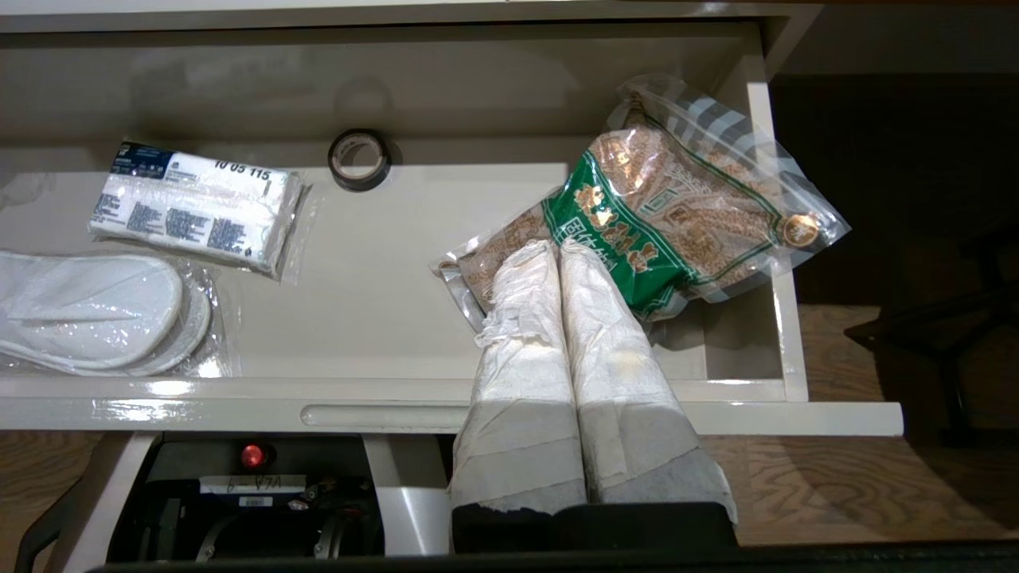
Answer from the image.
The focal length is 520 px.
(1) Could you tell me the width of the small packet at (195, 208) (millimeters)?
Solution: 94 mm.
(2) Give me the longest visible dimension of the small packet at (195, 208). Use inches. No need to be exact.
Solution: 8 in.
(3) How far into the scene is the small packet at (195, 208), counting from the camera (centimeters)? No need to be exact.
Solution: 49 cm.
